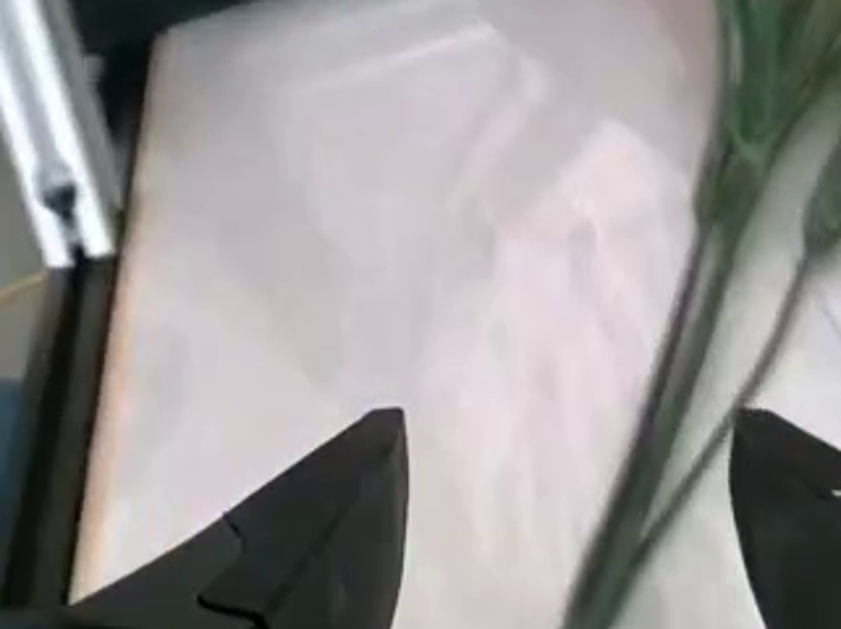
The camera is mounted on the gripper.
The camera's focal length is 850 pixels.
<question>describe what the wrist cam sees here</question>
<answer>A pale, whitish surface fills most of the view, with long green stems running down the right side. Two dark gripper fingers come in from the bottom edge. A silver metal rail and a dark edge are on the left, and the image is somewhat blurry.</answer>
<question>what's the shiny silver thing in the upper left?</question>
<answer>It looks like a slotted metal rail, probably an aluminum extrusion.</answer>
<question>Report the distance the green stems near (653, 446) lies ahead of the fingertips along the gripper's heading. (in centimetres) Answer in JSON.</question>
<answer>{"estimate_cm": 4.2}</answer>
<question>Before grasping the green stems near (653, 446), does the gripper need to go left? Answer in JSON.</question>
<answer>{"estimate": false}</answer>
